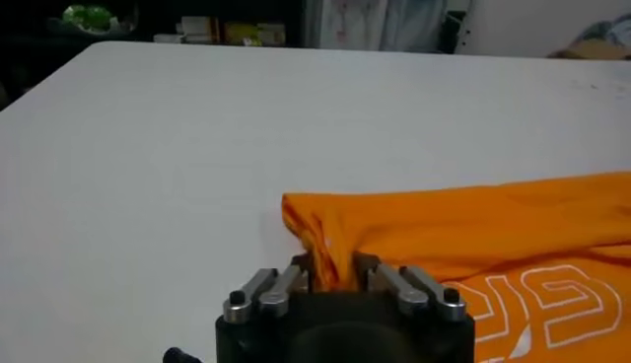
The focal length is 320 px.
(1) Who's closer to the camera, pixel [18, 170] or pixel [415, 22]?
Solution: Of pixel [18, 170] and pixel [415, 22], the one in front from the camera's view is pixel [18, 170].
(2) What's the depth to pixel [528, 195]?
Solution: In camera coordinates, pixel [528, 195] has a depth of 28.3 centimetres.
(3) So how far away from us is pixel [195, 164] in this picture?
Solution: Pixel [195, 164] lies at roughly 28.9 centimetres from the camera.
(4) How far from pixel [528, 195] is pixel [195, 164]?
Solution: The estimated distance from pixel [528, 195] to pixel [195, 164] is 29.6 centimetres.
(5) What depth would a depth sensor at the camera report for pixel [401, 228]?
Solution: The distance between the lens and pixel [401, 228] is 26.0 centimetres.
